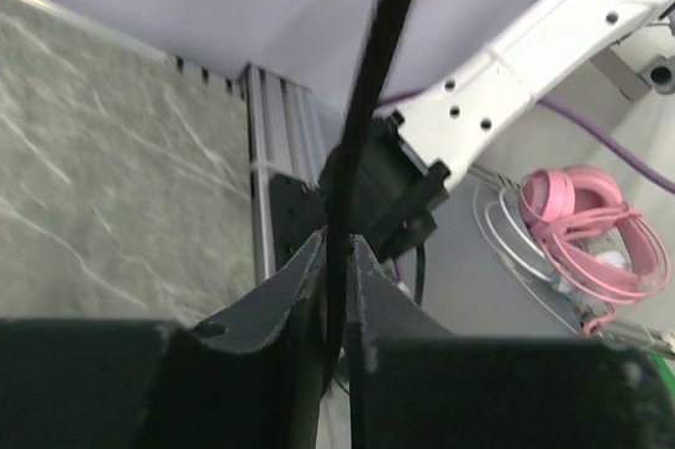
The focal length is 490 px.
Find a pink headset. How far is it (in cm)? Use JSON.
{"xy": [571, 205], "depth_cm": 63.8}
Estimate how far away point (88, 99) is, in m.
0.393
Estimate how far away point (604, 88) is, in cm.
86.9
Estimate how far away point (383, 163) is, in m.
0.321
